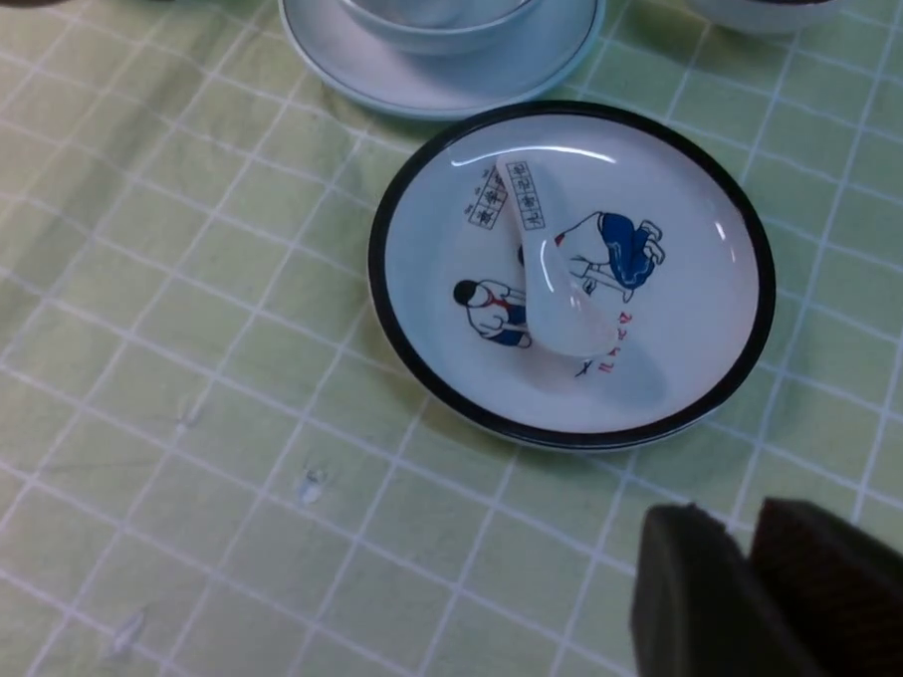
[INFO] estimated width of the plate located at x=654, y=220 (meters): 0.189
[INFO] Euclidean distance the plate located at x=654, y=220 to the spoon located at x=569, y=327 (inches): 3.4
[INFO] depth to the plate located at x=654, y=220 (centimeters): 45.4
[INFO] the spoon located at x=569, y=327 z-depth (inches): 16.1
